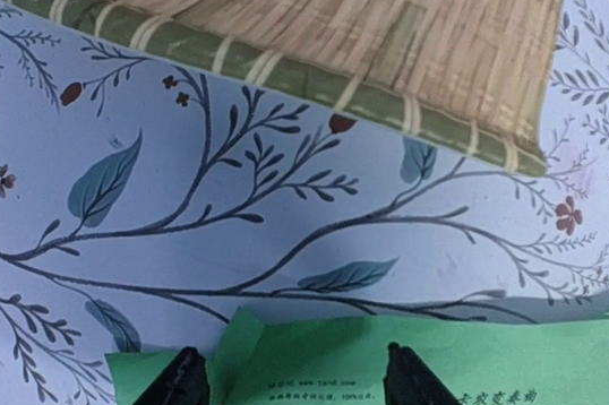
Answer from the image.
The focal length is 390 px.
**Question:** What left-right and up-down translation of the end effector aligns it with the green sheet seen at <564, 384>, leaving depth alone?
**Answer:** 0.104m right; 0.035m down

